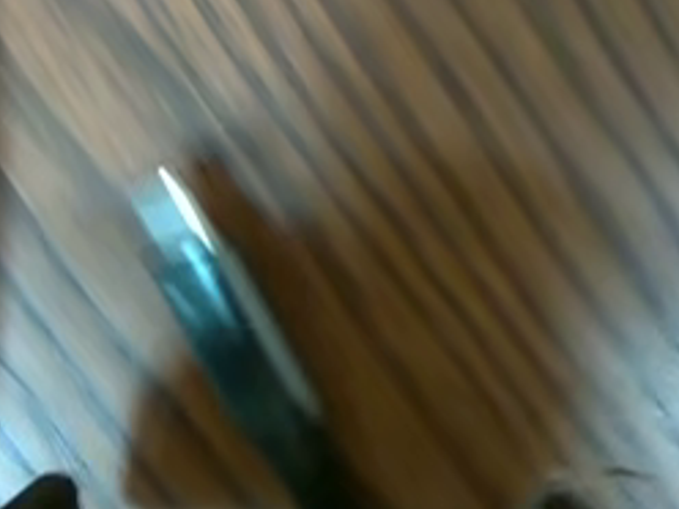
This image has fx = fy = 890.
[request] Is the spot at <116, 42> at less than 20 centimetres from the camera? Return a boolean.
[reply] True
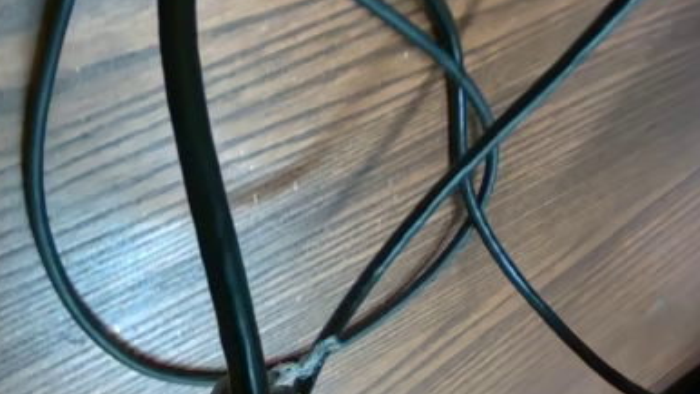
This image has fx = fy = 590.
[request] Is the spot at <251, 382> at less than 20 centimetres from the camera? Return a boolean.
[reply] True
